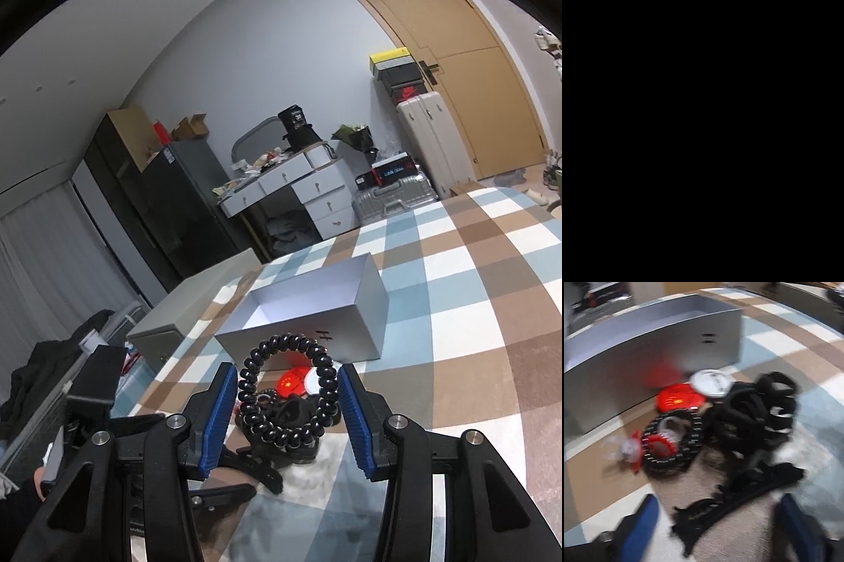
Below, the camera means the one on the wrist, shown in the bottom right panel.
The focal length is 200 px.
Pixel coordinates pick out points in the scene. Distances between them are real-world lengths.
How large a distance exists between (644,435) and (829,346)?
29.3 centimetres

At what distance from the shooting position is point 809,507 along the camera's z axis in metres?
0.106

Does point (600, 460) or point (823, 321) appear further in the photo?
point (823, 321)

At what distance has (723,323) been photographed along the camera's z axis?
0.548 ft

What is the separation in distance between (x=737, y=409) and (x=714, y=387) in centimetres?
6.9

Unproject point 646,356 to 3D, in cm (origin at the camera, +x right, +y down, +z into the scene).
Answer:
(-4.7, -5.4, 15.0)

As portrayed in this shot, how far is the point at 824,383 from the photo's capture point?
18.5 cm

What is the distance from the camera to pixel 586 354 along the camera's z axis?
193 mm

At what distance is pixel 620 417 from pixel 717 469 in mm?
102

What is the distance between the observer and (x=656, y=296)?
53.09 inches

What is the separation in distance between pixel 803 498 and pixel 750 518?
0.039m

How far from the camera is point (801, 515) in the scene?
0.081m

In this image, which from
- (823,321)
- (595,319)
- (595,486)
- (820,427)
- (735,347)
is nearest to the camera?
(595,486)

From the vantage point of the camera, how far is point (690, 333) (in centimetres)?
15.7

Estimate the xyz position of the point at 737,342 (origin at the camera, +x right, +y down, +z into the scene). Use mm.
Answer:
(34, -85, 193)

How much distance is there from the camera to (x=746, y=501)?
10.7cm

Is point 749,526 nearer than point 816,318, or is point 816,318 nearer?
point 749,526

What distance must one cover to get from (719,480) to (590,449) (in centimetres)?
11.3

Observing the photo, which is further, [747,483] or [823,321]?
[823,321]

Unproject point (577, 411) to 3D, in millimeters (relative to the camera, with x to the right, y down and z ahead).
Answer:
(-107, -13, 140)

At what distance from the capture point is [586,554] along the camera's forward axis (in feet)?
0.183

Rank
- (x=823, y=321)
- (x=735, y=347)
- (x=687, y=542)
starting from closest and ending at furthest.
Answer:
(x=687, y=542) < (x=735, y=347) < (x=823, y=321)

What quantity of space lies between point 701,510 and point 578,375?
5.12 inches
